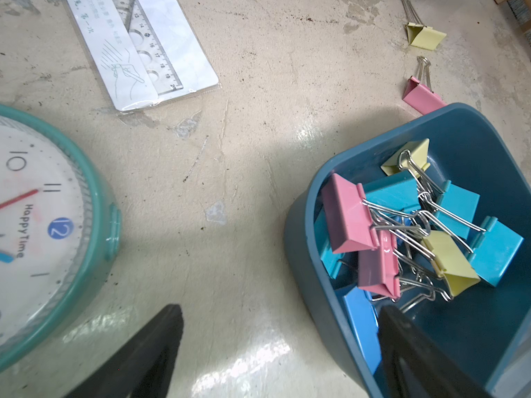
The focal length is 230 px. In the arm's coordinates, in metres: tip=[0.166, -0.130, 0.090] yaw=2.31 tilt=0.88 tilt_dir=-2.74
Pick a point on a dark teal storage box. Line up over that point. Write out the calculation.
Dark teal storage box: pixel (475, 140)
Spot straight below the gripper: (248, 301)
Error right in the image: about 0.219 m
Error up in the image: about 0.136 m
Image right, in the arm's axes = (cos(yaw), sin(yaw)) = (cos(2.31), sin(2.31)) = (-0.674, 0.739)
Image up, in the arm's axes = (-sin(yaw), cos(yaw)) = (-0.739, -0.674)
Move = error right * image right + error up * image up = 0.219 * (-0.674, 0.739) + 0.136 * (-0.739, -0.674) = (-0.248, 0.070) m
Target = tip + move = (0.166, -0.130) + (-0.248, 0.070) = (-0.082, -0.060) m
Distance to move = sqrt((-0.248)^2 + 0.070^2) = 0.258 m
Lined up before moving (within 0.02 m)? 0.258 >= 0.02, so no
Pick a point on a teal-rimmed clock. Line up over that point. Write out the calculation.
Teal-rimmed clock: pixel (97, 212)
Spot straight below the gripper: (248, 301)
Error right in the image: about -0.086 m
Error up in the image: about 0.044 m
Image right, in the arm's axes = (cos(yaw), sin(yaw)) = (cos(2.31), sin(2.31)) = (-0.674, 0.739)
Image up, in the arm's axes = (-sin(yaw), cos(yaw)) = (-0.739, -0.674)
Move = error right * image right + error up * image up = -0.086 * (-0.674, 0.739) + 0.044 * (-0.739, -0.674) = (0.025, -0.093) m
Target = tip + move = (0.166, -0.130) + (0.025, -0.093) = (0.191, -0.223) m
Distance to move = sqrt(0.025^2 + (-0.093)^2) = 0.096 m
Lined up before moving (within 0.02 m)? 0.096 >= 0.02, so no
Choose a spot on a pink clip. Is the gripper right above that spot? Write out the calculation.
Pink clip: pixel (422, 97)
Spot straight below the gripper: (248, 301)
Error right in the image: about 0.197 m
Error up in the image: about 0.203 m
Image right, in the arm's axes = (cos(yaw), sin(yaw)) = (cos(2.31), sin(2.31)) = (-0.674, 0.739)
Image up, in the arm's axes = (-sin(yaw), cos(yaw)) = (-0.739, -0.674)
Move = error right * image right + error up * image up = 0.197 * (-0.674, 0.739) + 0.203 * (-0.739, -0.674) = (-0.283, 0.009) m
Target = tip + move = (0.166, -0.130) + (-0.283, 0.009) = (-0.117, -0.121) m
Distance to move = sqrt((-0.283)^2 + 0.009^2) = 0.283 m
Lined up (within 0.02 m)? 0.283 >= 0.02, so no
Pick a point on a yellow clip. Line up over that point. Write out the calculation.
Yellow clip: pixel (425, 37)
Spot straight below the gripper: (248, 301)
Error right in the image: about 0.226 m
Error up in the image: about 0.303 m
Image right, in the arm's axes = (cos(yaw), sin(yaw)) = (cos(2.31), sin(2.31)) = (-0.674, 0.739)
Image up, in the arm's axes = (-sin(yaw), cos(yaw)) = (-0.739, -0.674)
Move = error right * image right + error up * image up = 0.226 * (-0.674, 0.739) + 0.303 * (-0.739, -0.674) = (-0.376, -0.037) m
Target = tip + move = (0.166, -0.130) + (-0.376, -0.037) = (-0.210, -0.167) m
Distance to move = sqrt((-0.376)^2 + (-0.037)^2) = 0.378 m
Lined up before moving (within 0.02 m)? 0.378 >= 0.02, so no
